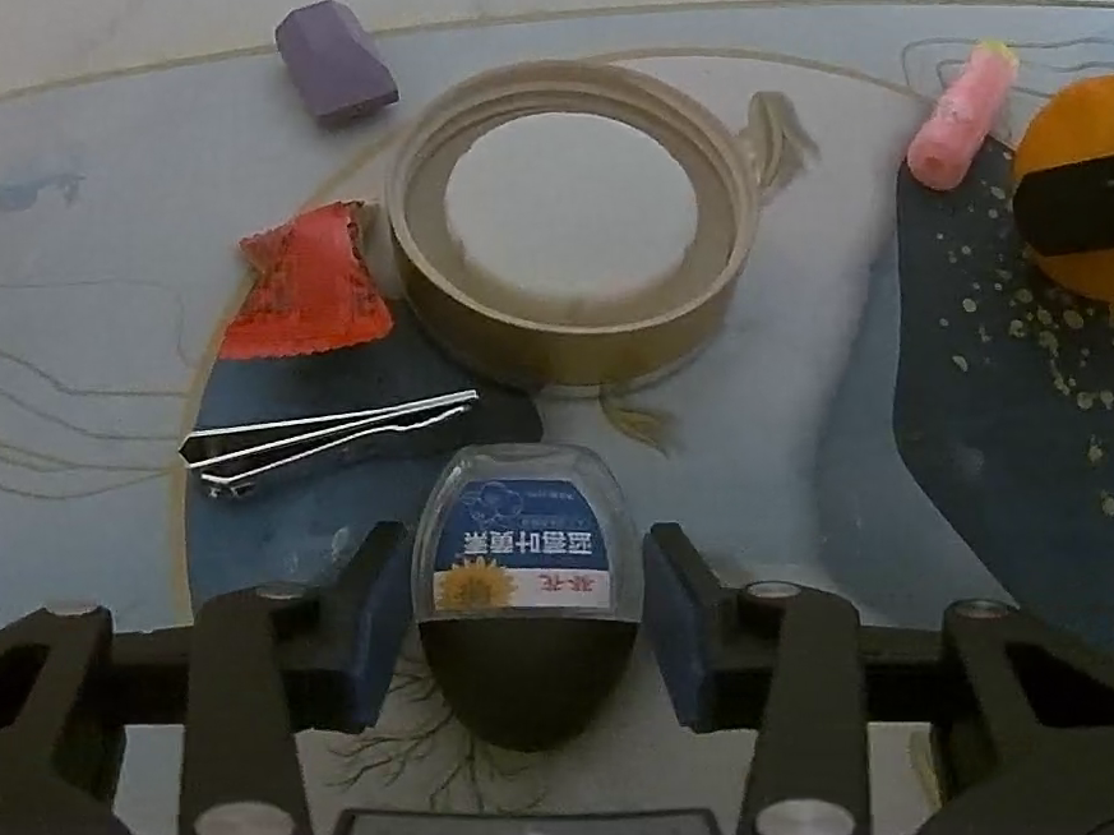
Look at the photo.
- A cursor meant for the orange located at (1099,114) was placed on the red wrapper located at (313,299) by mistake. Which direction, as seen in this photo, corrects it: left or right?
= right
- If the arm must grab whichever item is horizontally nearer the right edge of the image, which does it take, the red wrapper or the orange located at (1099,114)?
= the orange
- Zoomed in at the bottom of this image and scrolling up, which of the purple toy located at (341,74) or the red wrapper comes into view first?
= the red wrapper
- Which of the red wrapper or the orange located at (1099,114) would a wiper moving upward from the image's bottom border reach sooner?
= the red wrapper
